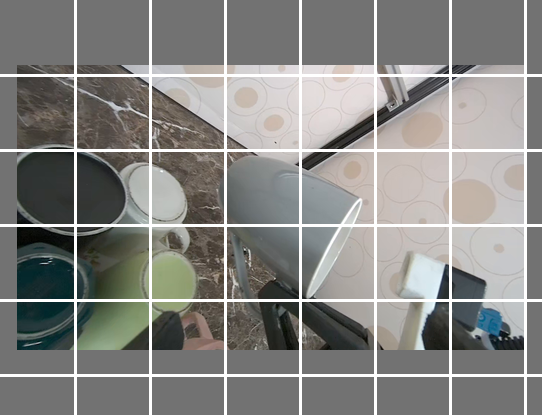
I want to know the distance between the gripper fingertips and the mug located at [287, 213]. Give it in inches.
~3 in
